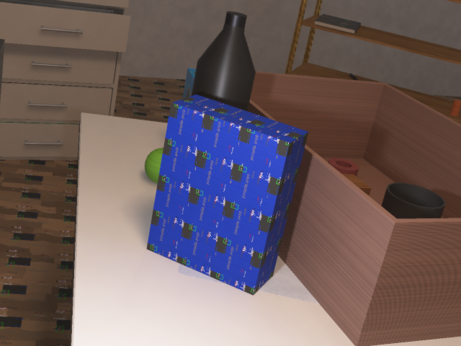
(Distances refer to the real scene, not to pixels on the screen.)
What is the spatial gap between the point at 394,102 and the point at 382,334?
2.178ft

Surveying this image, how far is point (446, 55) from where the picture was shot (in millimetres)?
2340

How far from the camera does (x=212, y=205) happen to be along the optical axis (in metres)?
0.904

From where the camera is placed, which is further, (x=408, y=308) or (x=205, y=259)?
(x=205, y=259)

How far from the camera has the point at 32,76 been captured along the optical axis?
8.572 ft

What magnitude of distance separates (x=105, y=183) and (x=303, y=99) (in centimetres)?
45.1

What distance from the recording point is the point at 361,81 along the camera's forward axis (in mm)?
1419

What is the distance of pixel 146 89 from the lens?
3.946 m

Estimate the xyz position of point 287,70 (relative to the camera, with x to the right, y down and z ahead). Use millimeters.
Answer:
(197, -358, 2457)

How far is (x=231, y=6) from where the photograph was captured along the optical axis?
4235 millimetres

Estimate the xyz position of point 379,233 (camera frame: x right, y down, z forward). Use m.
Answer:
(0.171, 0.069, 0.812)

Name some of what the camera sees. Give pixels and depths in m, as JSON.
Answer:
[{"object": "box", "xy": [225, 191], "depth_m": 0.890}]

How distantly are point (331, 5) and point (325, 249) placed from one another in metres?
3.846

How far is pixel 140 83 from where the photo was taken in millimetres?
4030

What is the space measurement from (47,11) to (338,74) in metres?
1.070

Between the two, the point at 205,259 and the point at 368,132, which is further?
the point at 368,132

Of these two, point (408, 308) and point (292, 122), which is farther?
point (292, 122)

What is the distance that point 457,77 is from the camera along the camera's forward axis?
5.284 meters
